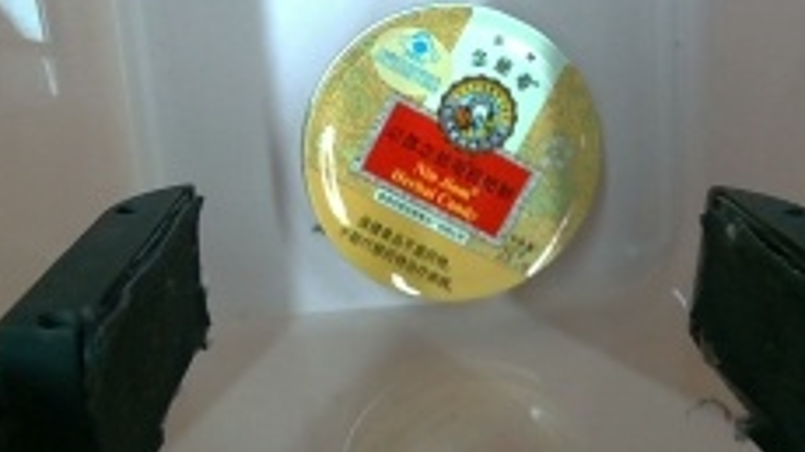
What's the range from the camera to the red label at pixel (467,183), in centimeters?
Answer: 17.7
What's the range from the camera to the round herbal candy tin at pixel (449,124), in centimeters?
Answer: 17.5
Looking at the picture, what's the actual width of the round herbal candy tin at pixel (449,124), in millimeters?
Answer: 68
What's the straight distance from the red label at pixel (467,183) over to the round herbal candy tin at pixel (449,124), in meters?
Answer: 0.014
